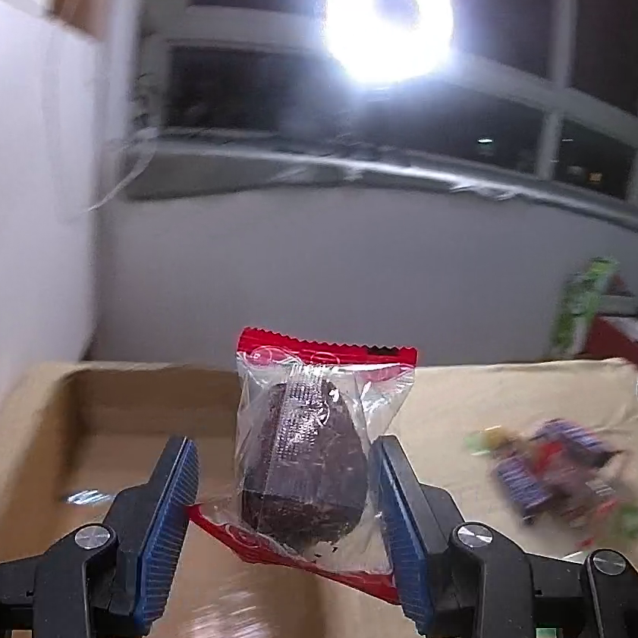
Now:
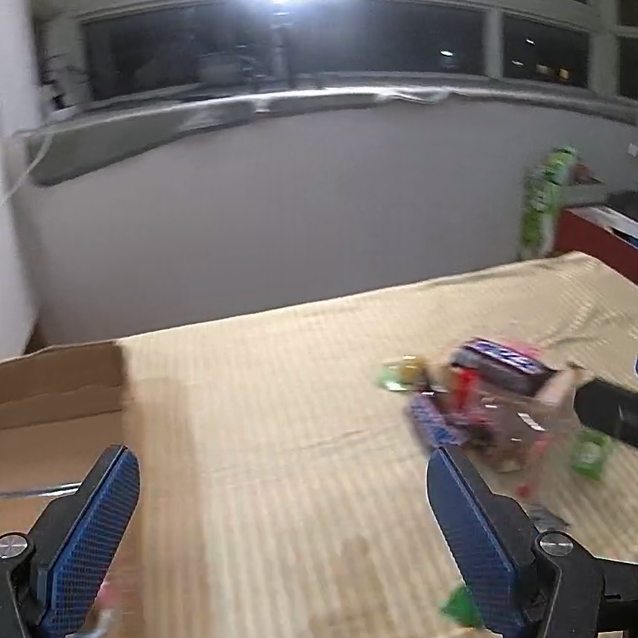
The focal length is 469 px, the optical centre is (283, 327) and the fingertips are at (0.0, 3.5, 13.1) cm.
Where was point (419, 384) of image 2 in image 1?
[503, 451]
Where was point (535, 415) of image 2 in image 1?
[597, 484]
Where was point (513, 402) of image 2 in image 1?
[582, 473]
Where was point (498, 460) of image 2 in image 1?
[570, 517]
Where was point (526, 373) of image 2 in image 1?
[590, 451]
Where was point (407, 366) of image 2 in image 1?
[491, 435]
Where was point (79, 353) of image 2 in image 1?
[202, 374]
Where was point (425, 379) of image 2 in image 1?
[509, 448]
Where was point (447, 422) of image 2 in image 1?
[529, 483]
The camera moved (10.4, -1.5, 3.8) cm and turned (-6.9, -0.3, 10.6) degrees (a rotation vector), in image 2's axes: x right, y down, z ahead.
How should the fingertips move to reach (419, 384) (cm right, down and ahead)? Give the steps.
Match in image 1: (503, 451)
Lens distortion: too large to triangulate
Estimated depth ≈ 31.9 cm
Right of the camera ≈ 9.6 cm
Down from the camera ≈ 4.0 cm
Offset = (right, down, depth) - fingertips = (9.6, 4.0, 31.9) - (0.0, 3.5, 13.1) = (9.6, 0.5, 18.8) cm
Between the fingers? no
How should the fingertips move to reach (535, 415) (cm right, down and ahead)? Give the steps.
Match in image 1: (597, 484)
Lens distortion: too large to triangulate
Estimated depth ≈ 25.5 cm
Right of the camera ≈ 15.5 cm
Down from the camera ≈ 5.4 cm
Offset = (right, down, depth) - fingertips = (15.5, 5.4, 25.5) - (0.0, 3.5, 13.1) = (15.5, 1.9, 12.4) cm
Between the fingers? no
